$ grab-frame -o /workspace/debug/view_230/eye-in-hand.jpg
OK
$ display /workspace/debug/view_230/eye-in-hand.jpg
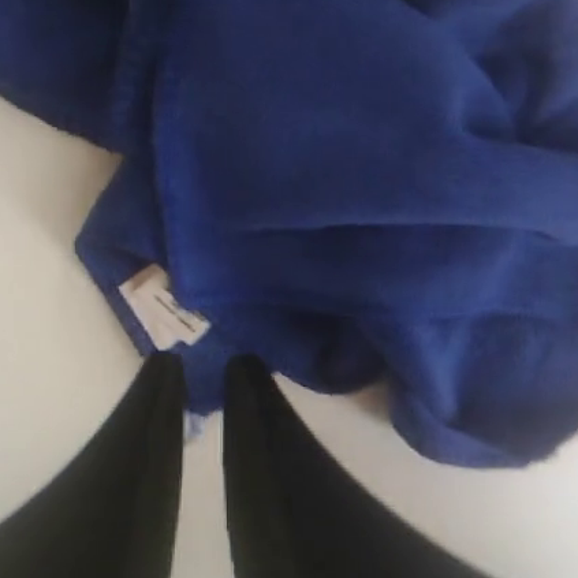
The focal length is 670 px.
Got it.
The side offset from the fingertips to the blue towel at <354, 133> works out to 4 centimetres to the right.
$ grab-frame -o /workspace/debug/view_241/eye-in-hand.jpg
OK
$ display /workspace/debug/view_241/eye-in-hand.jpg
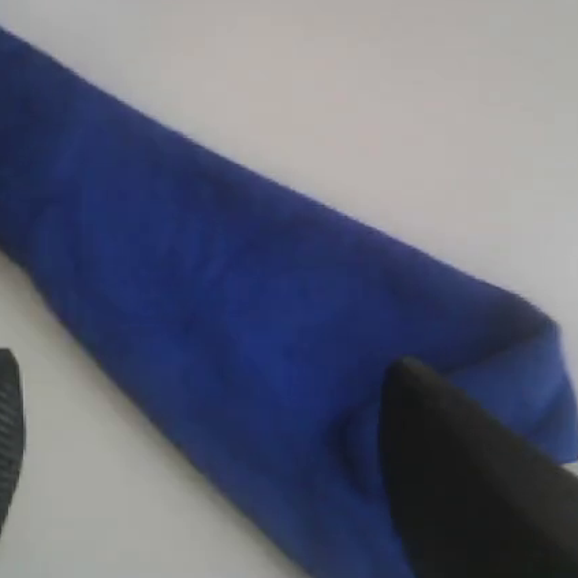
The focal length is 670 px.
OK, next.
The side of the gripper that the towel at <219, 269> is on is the right.
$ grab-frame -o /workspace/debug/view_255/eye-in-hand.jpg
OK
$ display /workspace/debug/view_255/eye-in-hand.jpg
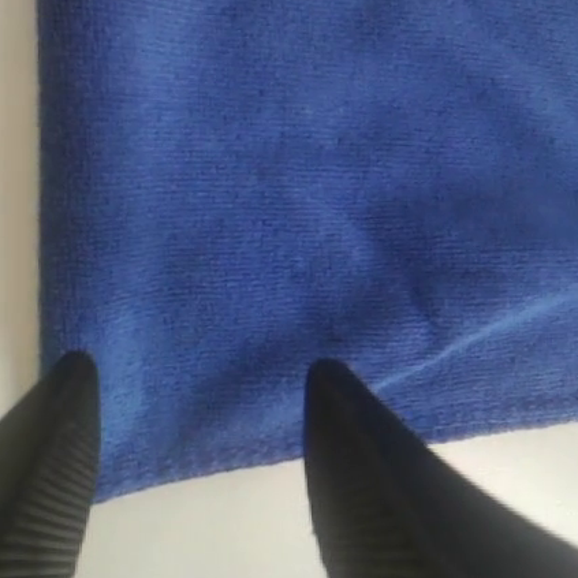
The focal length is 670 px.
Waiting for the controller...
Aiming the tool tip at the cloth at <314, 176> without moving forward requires 3 centimetres to the right and 3 centimetres up.
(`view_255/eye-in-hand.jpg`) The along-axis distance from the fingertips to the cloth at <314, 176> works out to 4 centimetres.
